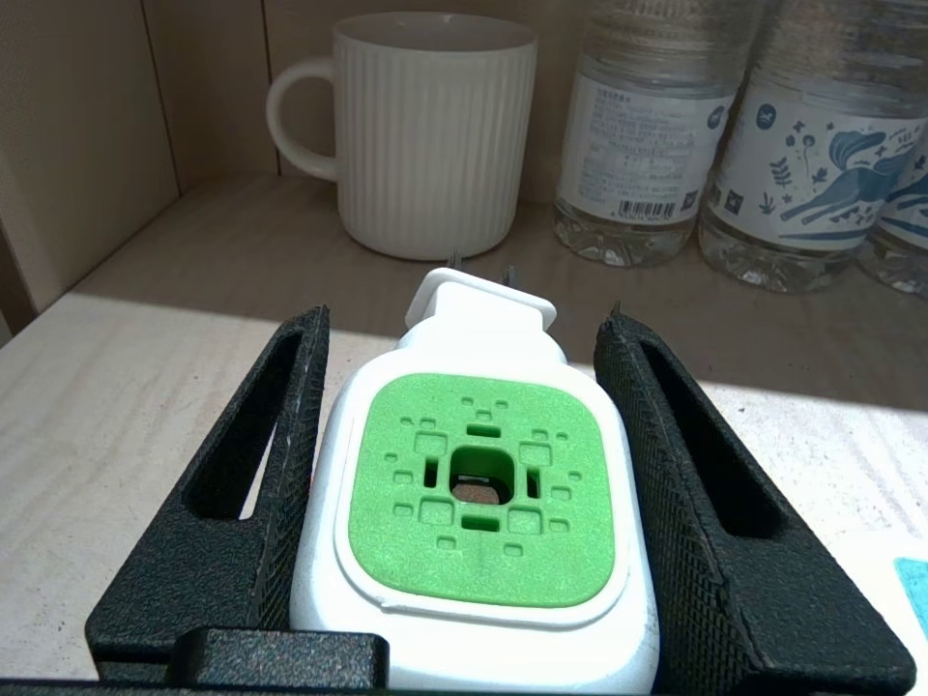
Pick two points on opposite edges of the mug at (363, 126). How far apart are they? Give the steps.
Actual size ≈ 13.1 cm
Opposite edges: (267, 113), (523, 148)
Size in the image = √((523 − 267)² + (148 − 113)²) = 258 px
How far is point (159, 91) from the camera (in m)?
0.342
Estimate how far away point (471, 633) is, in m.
0.070
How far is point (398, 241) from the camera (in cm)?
31.2
